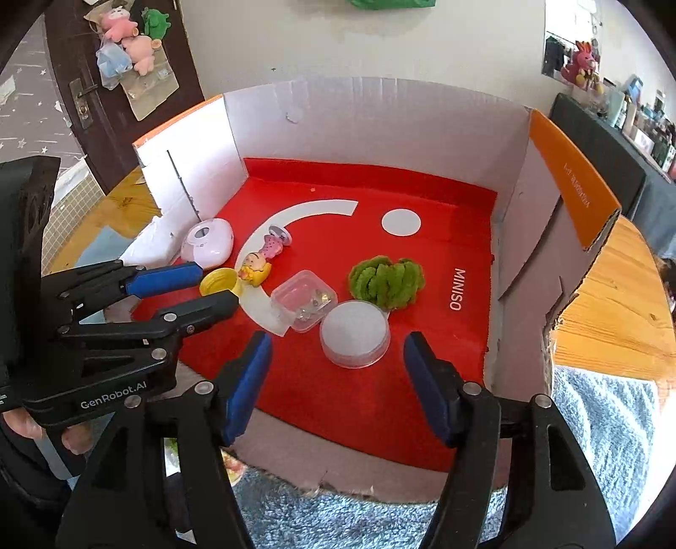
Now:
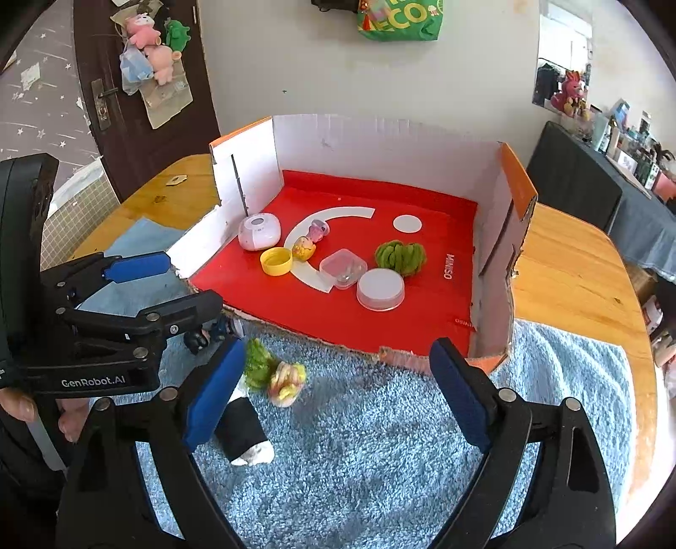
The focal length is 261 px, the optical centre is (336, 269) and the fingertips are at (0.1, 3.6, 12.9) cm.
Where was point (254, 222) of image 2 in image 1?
[197, 234]
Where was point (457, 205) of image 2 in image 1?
[469, 195]
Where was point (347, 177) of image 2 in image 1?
[323, 161]
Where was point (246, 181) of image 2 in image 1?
[192, 179]
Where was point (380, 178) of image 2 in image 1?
[366, 160]
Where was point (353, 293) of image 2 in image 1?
[317, 337]
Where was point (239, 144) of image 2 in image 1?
[178, 135]
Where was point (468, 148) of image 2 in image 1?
[482, 113]
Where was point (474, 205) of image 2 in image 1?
[493, 195]
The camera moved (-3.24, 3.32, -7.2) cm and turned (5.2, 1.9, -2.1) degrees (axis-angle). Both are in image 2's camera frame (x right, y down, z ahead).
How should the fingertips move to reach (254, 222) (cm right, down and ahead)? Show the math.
In image 1: (197, 234)
Lens distortion: too large to triangulate
Estimated depth ~ 26.1 cm
Right of the camera ~ -8.6 cm
Down from the camera ~ -5.0 cm
Offset = (right, down, depth) - fingertips = (-8.6, -5.0, 26.1) - (0.1, 3.6, 12.9) = (-8.7, -8.6, 13.2) cm
Between the fingers? no
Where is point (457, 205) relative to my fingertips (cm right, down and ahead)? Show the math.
In image 1: (469, 195)
Lens distortion: large, but it has little effect on this depth
With the camera's turn undone = (469, 195) rotated by (-5.2, -1.9, 2.1) degrees = (458, 226)
Parallax in y = 226 - 205 = 21 px
Pixels from centre = 226 - 269 = -43 px
Depth = (focal length * move down - pixels from centre * move ahead) / parallax = (261 * 3.32 - (-43) * (-7.2)) / 21 = (866.52 - 309.6) / 21 = 556.92 / 21 = 26.5 cm
Right of the camera ~ 13.6 cm
Down from the camera ~ -7.2 cm
Offset = (right, down, depth) - fingertips = (13.6, -7.2, 26.5) - (0.1, 3.6, 12.9) = (13.5, -10.8, 13.6) cm
Between the fingers? no
